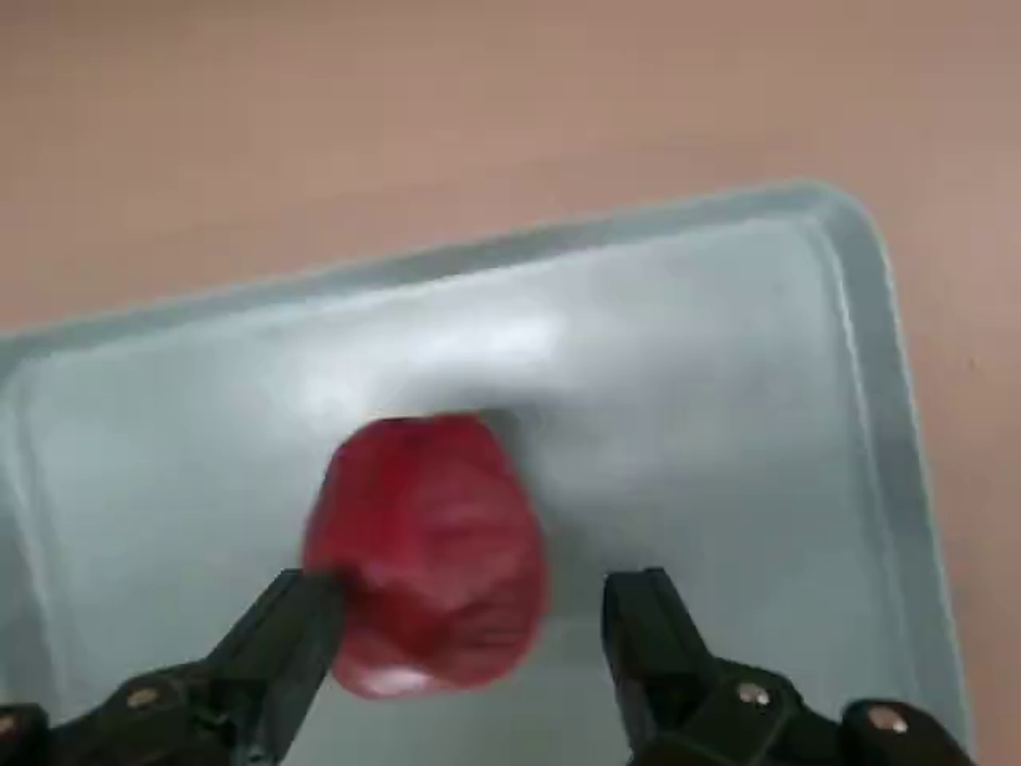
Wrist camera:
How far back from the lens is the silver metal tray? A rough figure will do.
24cm
